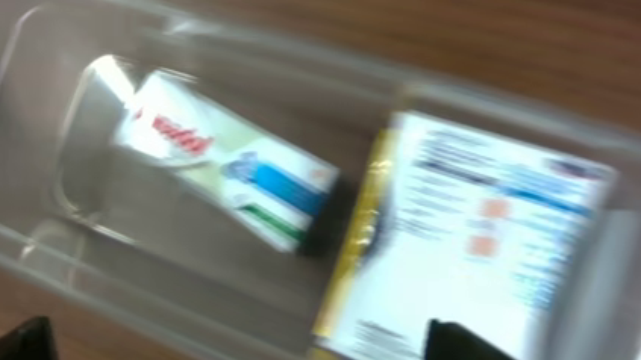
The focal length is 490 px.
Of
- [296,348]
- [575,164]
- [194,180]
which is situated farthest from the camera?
[296,348]

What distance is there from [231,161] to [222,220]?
0.049 m

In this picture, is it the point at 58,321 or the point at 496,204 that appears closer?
the point at 496,204

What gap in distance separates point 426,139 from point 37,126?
0.815 feet

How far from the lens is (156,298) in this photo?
289mm

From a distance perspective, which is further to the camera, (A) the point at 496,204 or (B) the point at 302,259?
(B) the point at 302,259

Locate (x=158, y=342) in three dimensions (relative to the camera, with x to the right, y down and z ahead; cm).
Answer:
(-9.7, 9.8, 28.8)

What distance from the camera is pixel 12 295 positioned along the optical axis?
29.4 cm

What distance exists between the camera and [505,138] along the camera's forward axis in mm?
205

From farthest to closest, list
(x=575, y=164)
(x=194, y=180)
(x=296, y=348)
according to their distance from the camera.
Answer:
(x=296, y=348) → (x=194, y=180) → (x=575, y=164)

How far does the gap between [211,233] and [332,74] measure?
0.390 feet

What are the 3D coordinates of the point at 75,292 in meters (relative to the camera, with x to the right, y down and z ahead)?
(-0.152, 0.070, 0.289)

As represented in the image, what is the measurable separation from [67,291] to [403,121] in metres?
0.226

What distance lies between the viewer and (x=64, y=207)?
11.67 inches

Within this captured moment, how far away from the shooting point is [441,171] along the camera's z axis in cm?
20.6

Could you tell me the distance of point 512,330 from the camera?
196mm

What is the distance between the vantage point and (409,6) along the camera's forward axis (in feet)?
0.960

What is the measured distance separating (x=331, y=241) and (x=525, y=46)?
154 mm

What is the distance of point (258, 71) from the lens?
29.5 centimetres

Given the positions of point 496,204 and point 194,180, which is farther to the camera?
point 194,180

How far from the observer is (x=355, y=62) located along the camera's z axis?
0.959ft

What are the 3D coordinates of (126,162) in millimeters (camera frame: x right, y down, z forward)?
(-122, -11, 296)

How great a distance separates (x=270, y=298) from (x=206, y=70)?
0.143 meters
